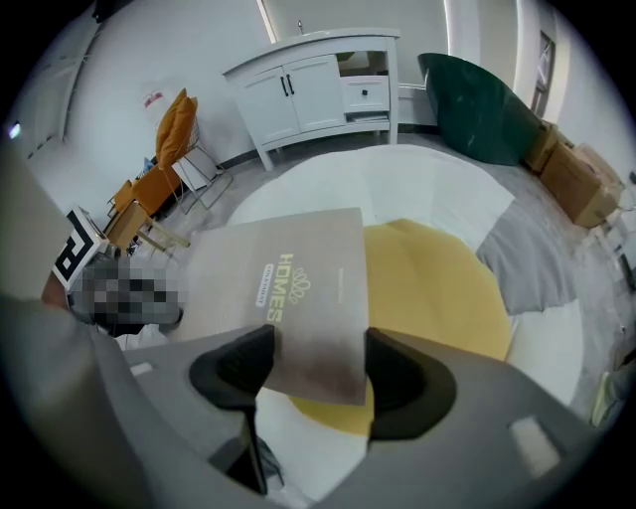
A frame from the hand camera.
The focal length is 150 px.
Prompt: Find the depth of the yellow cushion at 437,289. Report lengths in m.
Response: About 0.170m.

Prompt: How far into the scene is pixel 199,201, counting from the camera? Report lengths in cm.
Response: Looks like 110.3cm.

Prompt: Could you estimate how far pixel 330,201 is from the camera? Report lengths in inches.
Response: The camera is 13.3in from pixel 330,201.

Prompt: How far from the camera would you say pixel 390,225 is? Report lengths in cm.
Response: About 26.4cm.

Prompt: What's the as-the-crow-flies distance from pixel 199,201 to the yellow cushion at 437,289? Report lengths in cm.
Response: About 165.3cm, straight-line.

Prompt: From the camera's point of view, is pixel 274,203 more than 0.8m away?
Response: no

